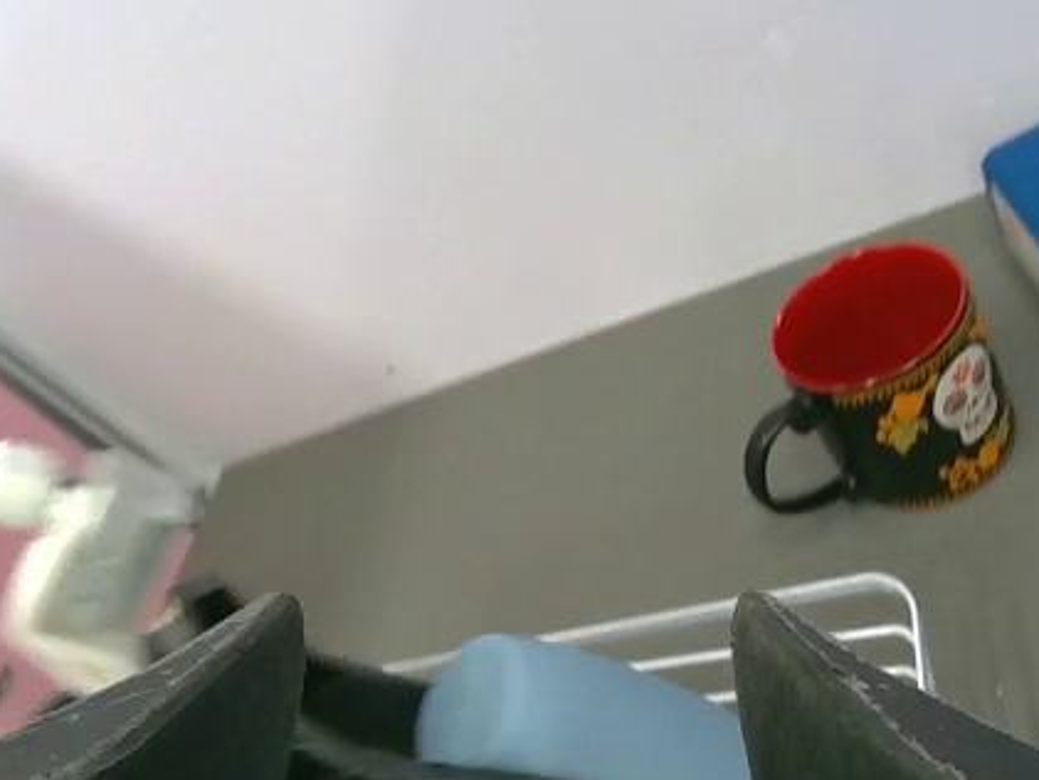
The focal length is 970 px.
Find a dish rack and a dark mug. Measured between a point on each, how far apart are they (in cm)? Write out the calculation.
Dish rack: pixel (867, 610), depth ≈ 52.8 cm
Dark mug: pixel (926, 361), depth ≈ 47.0 cm
Difference in the image plane ≈ 12.9 cm
Depth difference = 52.8 − 47.0 = 5.8 cm
Total distance = √(difference in the image plane² + depth difference²) = √(12.9² + 5.8²) = 14.1 cm
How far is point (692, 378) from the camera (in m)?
0.719
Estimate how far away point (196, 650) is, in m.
0.117
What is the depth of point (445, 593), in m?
0.732
